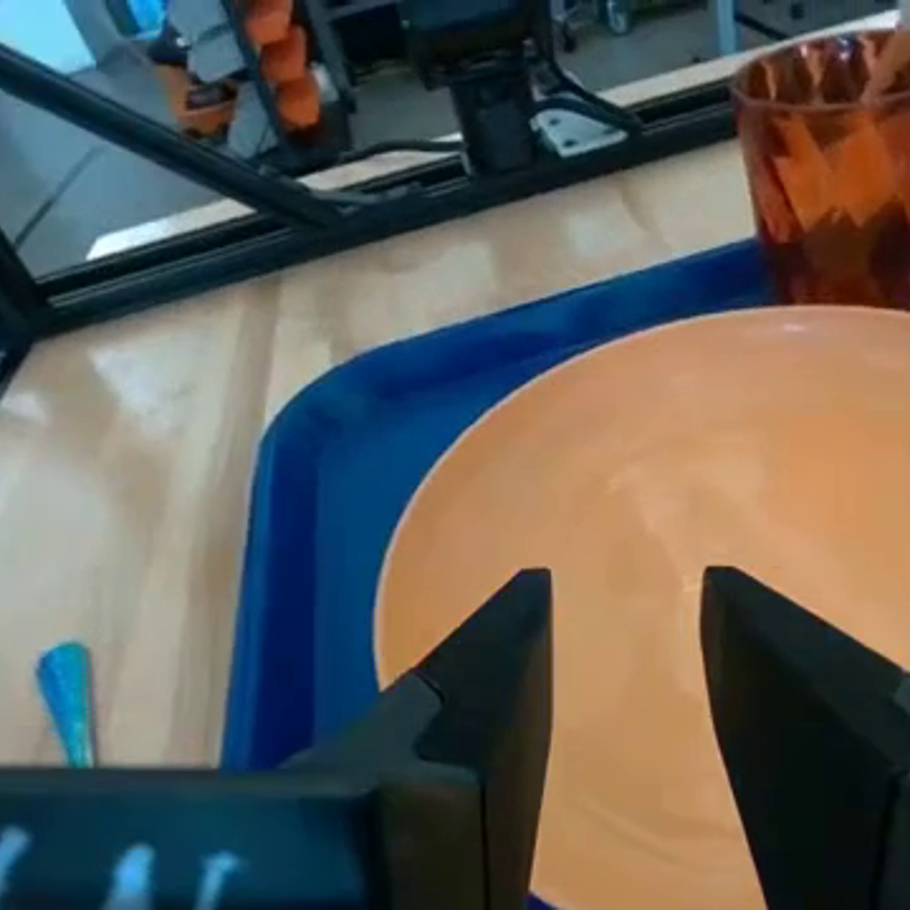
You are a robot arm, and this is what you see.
In its own camera frame, must the tool tip rise or drop to point straight at the slim light blue fork at pixel 66,701? -> down
Is the slim light blue fork at pixel 66,701 further left than the gripper is? Yes or no? -> Yes
tcp to the slim light blue fork at pixel 66,701 along the approach axis, how far
Report lengths in metres. Just the number. -> 0.155
